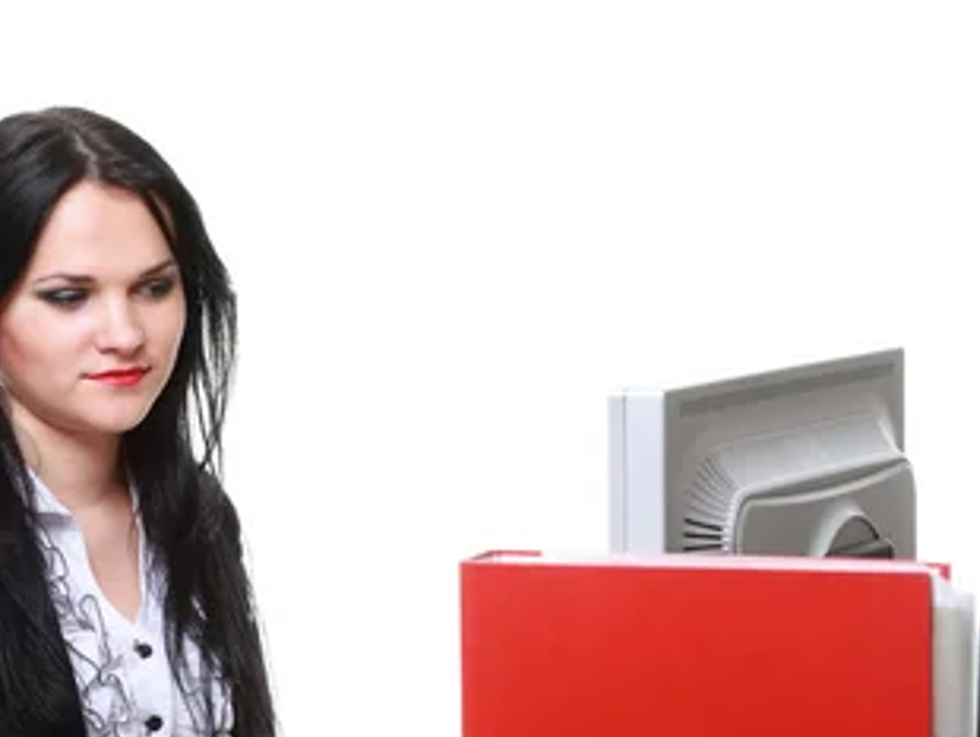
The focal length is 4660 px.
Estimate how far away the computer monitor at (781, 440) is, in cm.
300.4
